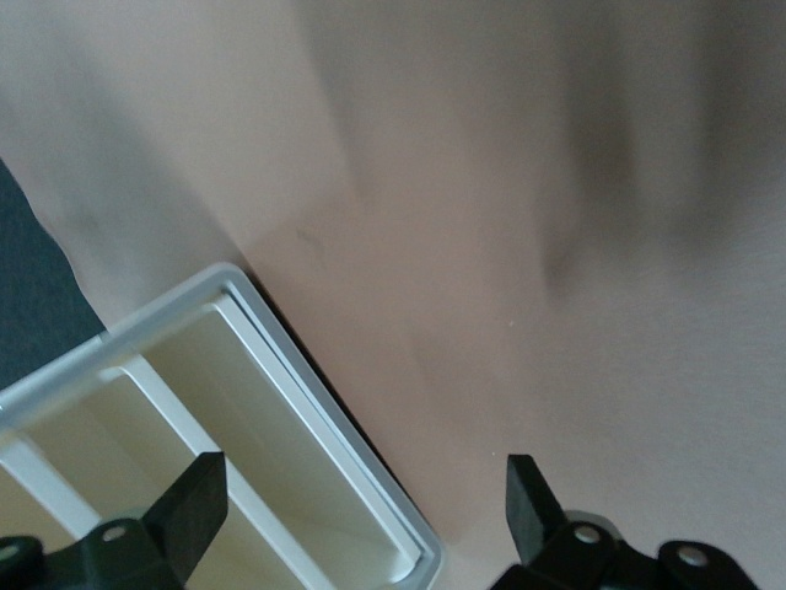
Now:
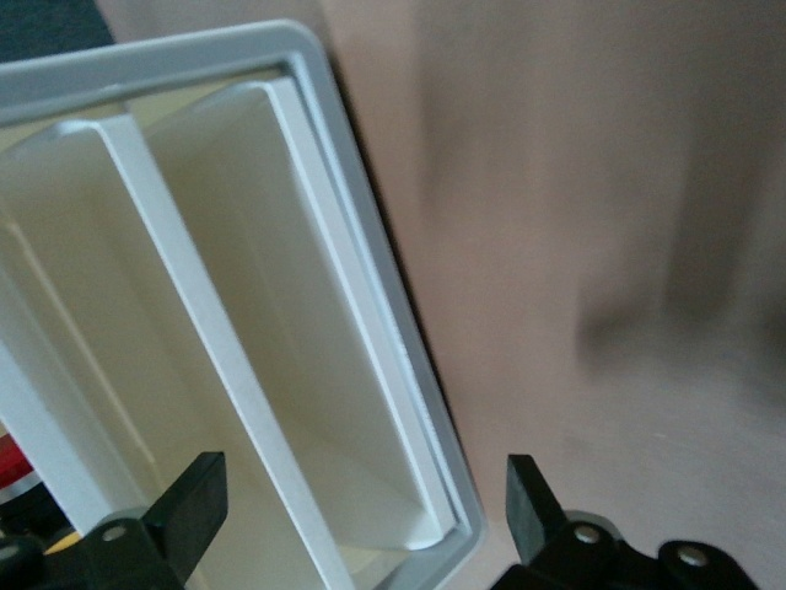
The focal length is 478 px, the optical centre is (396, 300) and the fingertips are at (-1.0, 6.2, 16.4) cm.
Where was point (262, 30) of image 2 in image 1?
[206, 278]
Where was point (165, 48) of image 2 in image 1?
[154, 312]
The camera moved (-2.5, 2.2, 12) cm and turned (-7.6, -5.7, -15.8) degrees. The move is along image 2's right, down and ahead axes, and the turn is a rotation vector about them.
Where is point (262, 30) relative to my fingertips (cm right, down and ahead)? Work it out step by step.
Same point in image 1: (206, 278)
Lens distortion: small
Corrected for the turn = (206, 278) rotated by (7.6, 5.7, 15.8) degrees = (277, 172)
Shift in y = 172 - 30 = 142 px
Pixels from centre = 172 - 300 = -128 px
Depth = (focal length * move down - pixels from centre * move ahead) / shift = (478 * 2.2 - (-128) * 12) / 142 = (1051.6 - (-1536)) / 142 = 2587.6 / 142 = 18.2 cm
Right of the camera ≈ -5.2 cm
Down from the camera ≈ -10.4 cm
Offset = (right, down, depth) - fingertips = (-5.2, -10.4, 18.2) - (-1.0, 6.2, 16.4) = (-4.2, -16.6, 1.8) cm
Between the fingers? no
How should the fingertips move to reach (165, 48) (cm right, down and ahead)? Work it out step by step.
Same point in image 1: (154, 312)
Lens distortion: small
Corrected for the turn = (154, 312) rotated by (7.6, 5.7, 15.8) degrees = (222, 192)
Shift in y = 192 - 48 = 144 px
Pixels from centre = 192 - 300 = -108 px
Depth = (focal length * move down - pixels from centre * move ahead) / shift = (478 * 2.2 - (-108) * 12) / 144 = (1051.6 - (-1296)) / 144 = 2347.6 / 144 = 16.3 cm
Right of the camera ≈ -8.0 cm
Down from the camera ≈ -8.7 cm
Offset = (right, down, depth) - fingertips = (-8.0, -8.7, 16.3) - (-1.0, 6.2, 16.4) = (-7.0, -14.9, -0.1) cm
Between the fingers? no
